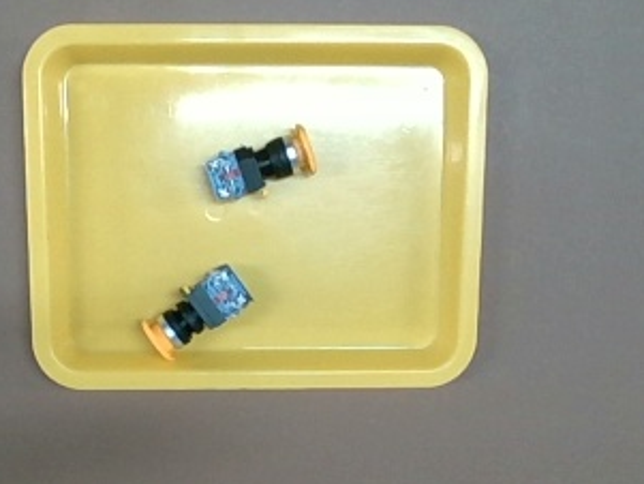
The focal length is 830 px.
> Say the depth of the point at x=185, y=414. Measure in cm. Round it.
~64 cm
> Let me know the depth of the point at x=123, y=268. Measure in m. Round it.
~0.62 m
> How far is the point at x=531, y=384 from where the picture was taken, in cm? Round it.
~67 cm
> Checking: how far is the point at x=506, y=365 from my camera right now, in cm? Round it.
~66 cm
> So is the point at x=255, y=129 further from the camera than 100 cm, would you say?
no
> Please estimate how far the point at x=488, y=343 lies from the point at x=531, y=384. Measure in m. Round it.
~0.05 m
